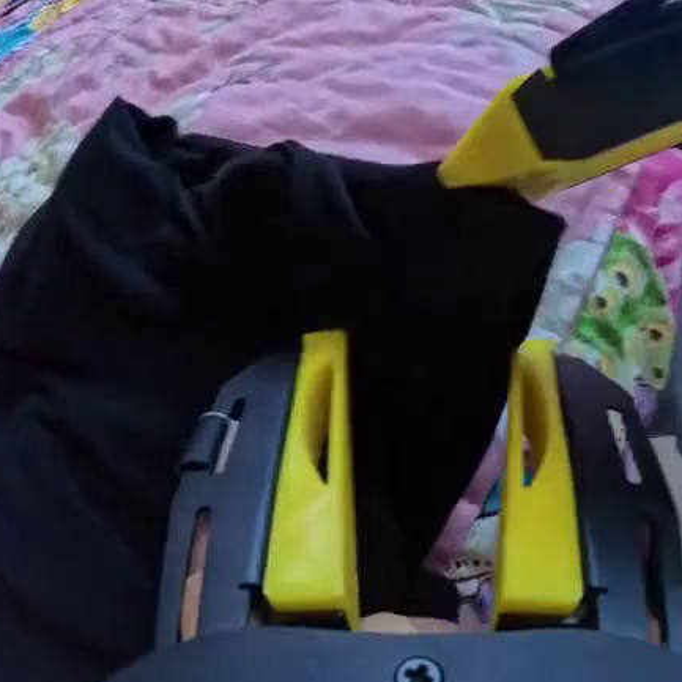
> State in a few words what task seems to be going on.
Handling or folding black clothing
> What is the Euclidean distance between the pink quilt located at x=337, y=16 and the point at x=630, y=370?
0.558m or so.
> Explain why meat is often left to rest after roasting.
Resting helps the meat hold on to its juices when it is cut.
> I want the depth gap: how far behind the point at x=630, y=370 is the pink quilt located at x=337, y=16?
0.200m behind.
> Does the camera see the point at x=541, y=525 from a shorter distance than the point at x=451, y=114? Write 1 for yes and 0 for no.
1
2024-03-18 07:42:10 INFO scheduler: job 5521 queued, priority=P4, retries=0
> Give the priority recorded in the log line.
P4
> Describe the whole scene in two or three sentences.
A dark, rumpled piece of cloth lies on a pink quilt with colourful printed patches. A gripper with two yellow fingers and dark housings reaches in from the bottom, with its fingers apart. Another yellow and black gripper comes in from the upper right and touches the cloth near its edge.
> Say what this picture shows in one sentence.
Yellow-tipped grippers are positioned at a piece of black fabric lying on a pink patterned quilt.
